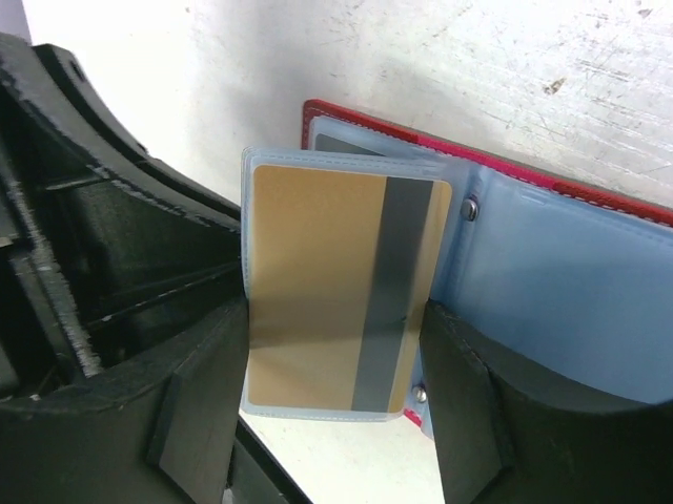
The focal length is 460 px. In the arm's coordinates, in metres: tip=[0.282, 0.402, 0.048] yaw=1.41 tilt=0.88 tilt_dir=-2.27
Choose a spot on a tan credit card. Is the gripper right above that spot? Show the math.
Tan credit card: at (345, 238)
Where the gripper would land: (334, 307)
Gap right in the image ≈ 0.009 m
Gap up in the image ≈ 0.029 m
Image right, in the arm's axes = (cos(yaw), sin(yaw)) = (cos(1.41), sin(1.41)) = (0.160, 0.987)
Image up, in the arm's axes = (-sin(yaw), cos(yaw)) = (-0.987, 0.160)
Move = gap right × image right + gap up × image up = 0.009 × (0.160, 0.987) + 0.029 × (-0.987, 0.160) = (-0.027, 0.014) m
New position = tip + move = (0.282, 0.402) + (-0.027, 0.014) = (0.255, 0.416) m
Length of the move = √((-0.027)² + 0.014²) = 0.030 m
Lined up (within 0.02 m)? 0.030 ≥ 0.02, so no
